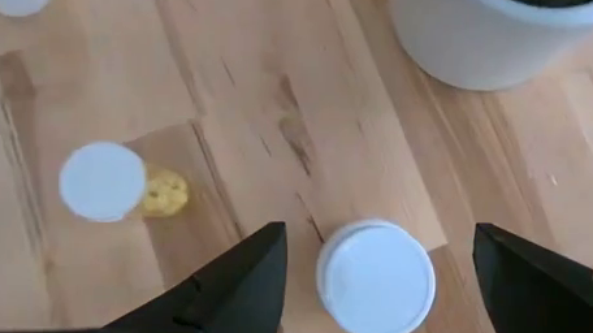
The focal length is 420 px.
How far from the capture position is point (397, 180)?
0.198 metres

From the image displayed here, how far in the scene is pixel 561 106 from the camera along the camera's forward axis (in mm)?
198

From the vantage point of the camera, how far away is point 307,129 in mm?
205

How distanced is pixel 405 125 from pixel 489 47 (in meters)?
0.056

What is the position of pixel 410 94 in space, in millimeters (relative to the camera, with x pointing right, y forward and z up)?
(57, 204, 36)

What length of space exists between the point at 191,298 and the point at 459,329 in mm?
158

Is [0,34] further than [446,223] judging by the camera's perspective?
Yes

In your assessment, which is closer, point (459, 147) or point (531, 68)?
point (531, 68)

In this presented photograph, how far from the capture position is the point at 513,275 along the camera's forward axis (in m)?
0.079

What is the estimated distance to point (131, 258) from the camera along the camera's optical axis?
197mm

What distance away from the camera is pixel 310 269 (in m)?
0.191

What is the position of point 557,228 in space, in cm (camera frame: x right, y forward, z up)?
(12.6, 18.9, -3.0)

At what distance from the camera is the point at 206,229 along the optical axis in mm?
200

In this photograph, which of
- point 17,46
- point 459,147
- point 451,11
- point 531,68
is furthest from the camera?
point 17,46

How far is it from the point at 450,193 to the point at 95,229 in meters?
0.166

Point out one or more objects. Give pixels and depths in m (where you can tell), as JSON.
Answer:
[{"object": "pill bottle", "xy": [376, 280]}, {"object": "plant pot", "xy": [515, 9], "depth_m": 0.137}]

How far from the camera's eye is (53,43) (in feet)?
0.722

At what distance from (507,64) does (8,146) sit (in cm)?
23.1
